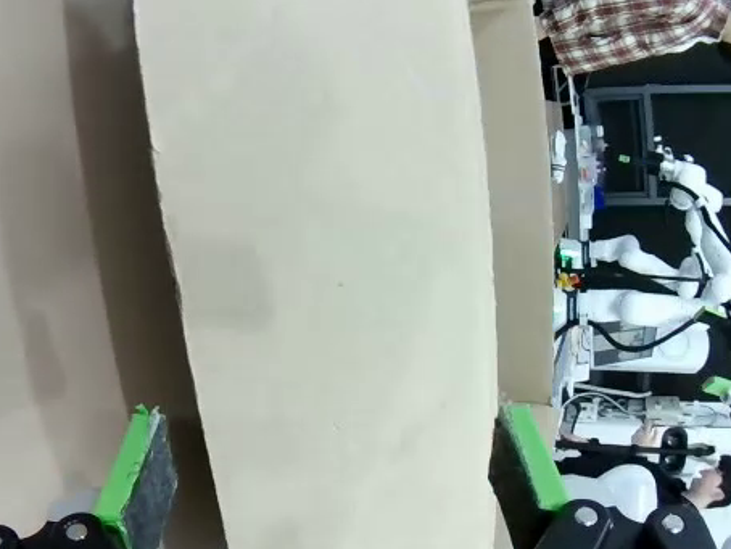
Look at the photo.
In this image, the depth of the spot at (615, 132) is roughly 428 cm.
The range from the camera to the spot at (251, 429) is 18 cm.
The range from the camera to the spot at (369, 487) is 20 cm.
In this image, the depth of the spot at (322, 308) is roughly 19 cm.
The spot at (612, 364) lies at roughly 316 cm from the camera.
